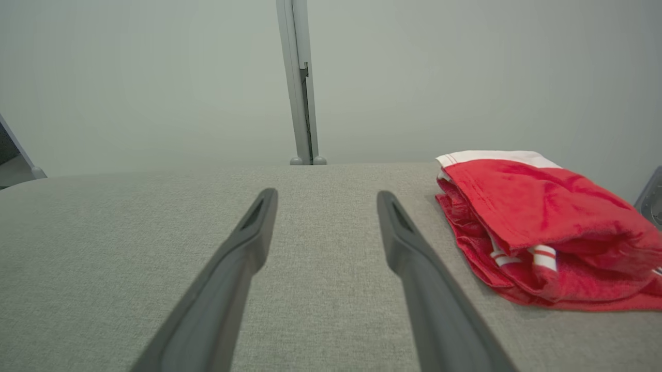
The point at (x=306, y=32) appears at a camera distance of 0.598 m.
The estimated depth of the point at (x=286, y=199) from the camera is 0.352 m.
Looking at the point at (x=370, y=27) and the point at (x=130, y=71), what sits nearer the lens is the point at (x=370, y=27).
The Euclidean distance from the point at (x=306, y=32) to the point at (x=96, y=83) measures 0.628 m.
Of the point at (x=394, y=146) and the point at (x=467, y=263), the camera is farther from the point at (x=394, y=146).
